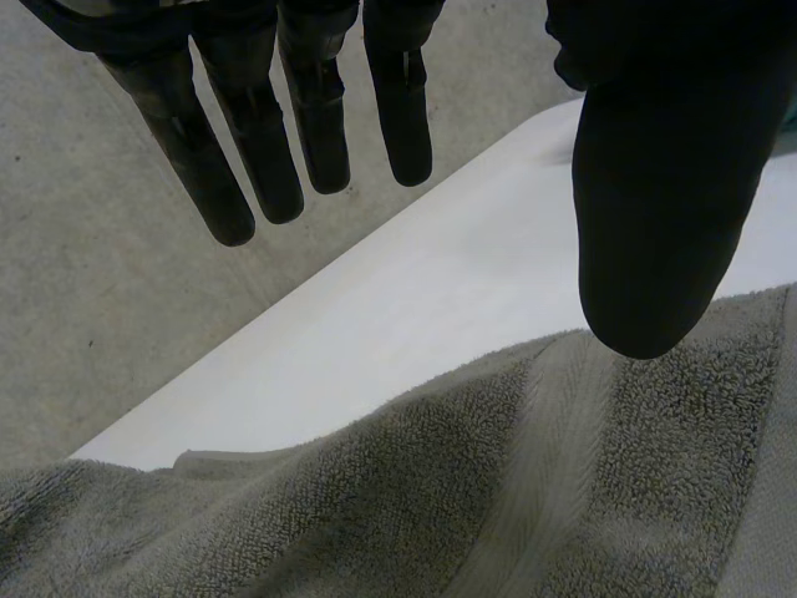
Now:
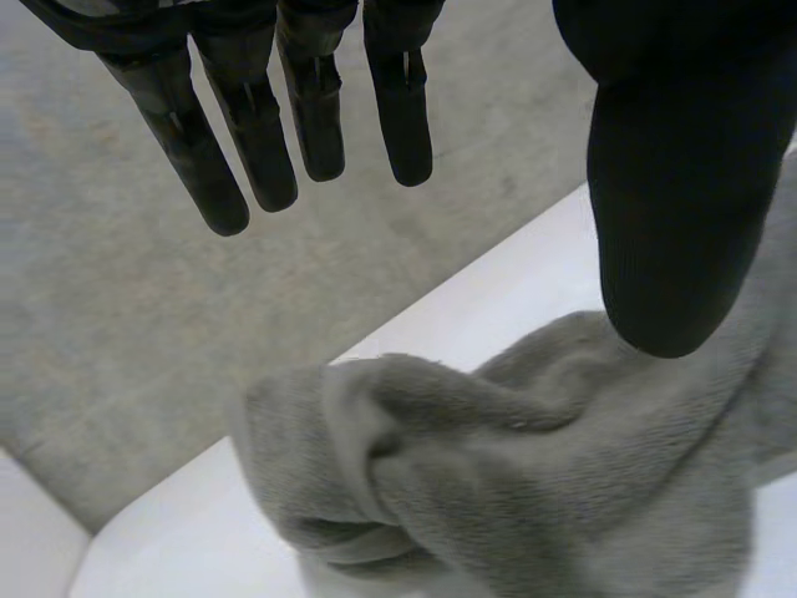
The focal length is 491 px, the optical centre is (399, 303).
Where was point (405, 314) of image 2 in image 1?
[246, 329]
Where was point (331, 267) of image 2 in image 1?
[159, 282]
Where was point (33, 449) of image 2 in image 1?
out of view
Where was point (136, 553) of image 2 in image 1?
out of view
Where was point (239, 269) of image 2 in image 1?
[42, 289]
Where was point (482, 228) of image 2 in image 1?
[328, 236]
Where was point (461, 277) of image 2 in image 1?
[305, 287]
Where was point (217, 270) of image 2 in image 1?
[11, 292]
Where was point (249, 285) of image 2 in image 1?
[56, 307]
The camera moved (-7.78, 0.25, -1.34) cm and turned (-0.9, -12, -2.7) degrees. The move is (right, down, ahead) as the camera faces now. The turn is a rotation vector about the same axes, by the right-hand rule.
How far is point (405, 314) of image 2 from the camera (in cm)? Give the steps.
Same point in image 1: (246, 329)
Lens distortion: small
Without the rotation = (246, 329) rotated by (0.9, 12, 2.7) degrees = (353, 316)
Shift in x = 353 - 405 = -52 px
Pixels from centre = 353 - 399 = -46 px
Depth = (focal length * move right - pixels from centre * move ahead) / shift = (491 * (-7.78) - (-46) * (-1.34)) / (-52) = (-3819.98 - 61.64) / (-52) = -3881.62 / (-52) = 74.6 cm
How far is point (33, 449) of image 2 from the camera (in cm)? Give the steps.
Same point in image 1: out of view, so can't triangulate
Depth by eye ~ 61.5 cm
